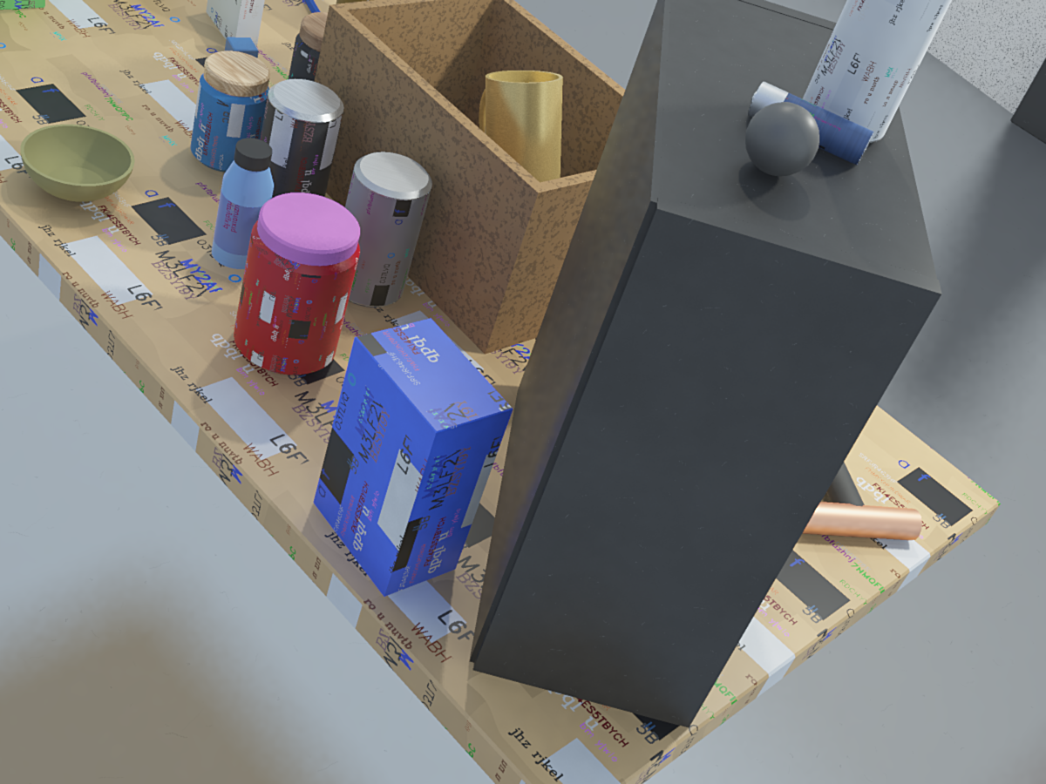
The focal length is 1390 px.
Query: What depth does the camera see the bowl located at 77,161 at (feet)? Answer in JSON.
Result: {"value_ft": 4.1}
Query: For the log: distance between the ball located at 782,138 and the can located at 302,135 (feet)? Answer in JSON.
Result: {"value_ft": 1.9}
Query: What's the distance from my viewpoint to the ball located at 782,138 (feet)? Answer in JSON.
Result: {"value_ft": 2.4}
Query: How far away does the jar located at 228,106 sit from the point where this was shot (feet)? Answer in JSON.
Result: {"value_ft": 4.1}
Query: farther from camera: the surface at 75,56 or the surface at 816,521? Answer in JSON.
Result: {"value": "surface at 75,56"}
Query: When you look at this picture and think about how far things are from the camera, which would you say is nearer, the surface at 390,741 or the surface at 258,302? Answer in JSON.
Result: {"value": "surface at 258,302"}
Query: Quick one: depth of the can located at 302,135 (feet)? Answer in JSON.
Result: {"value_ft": 3.9}
